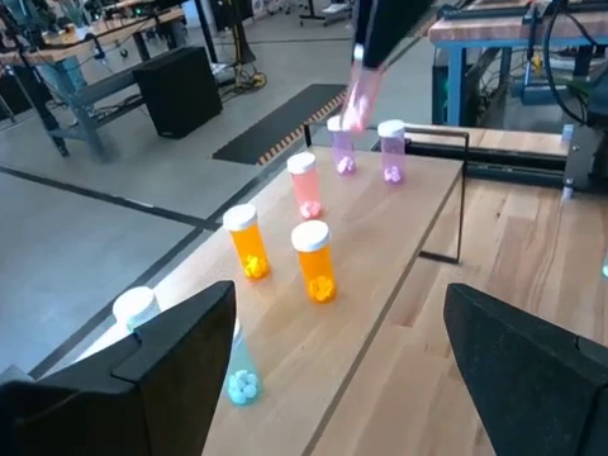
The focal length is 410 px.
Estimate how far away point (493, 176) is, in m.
0.667
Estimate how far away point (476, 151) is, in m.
0.714
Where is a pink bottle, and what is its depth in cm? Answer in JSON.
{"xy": [392, 127], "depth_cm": 40.5}
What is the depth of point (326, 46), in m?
4.904
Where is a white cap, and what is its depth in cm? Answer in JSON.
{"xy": [310, 233], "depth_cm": 28.5}
